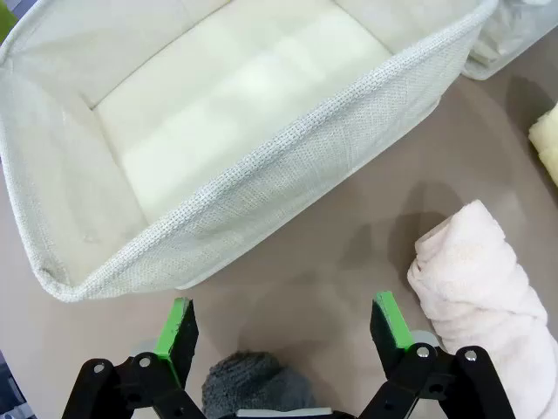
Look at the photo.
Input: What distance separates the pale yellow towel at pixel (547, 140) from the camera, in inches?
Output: about 7.2 in
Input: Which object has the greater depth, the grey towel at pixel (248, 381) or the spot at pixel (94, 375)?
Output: the grey towel at pixel (248, 381)
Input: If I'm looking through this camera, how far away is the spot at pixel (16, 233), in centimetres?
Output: about 27.9 cm
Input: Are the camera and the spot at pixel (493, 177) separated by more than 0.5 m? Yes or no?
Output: no
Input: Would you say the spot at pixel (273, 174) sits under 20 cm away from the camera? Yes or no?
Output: yes
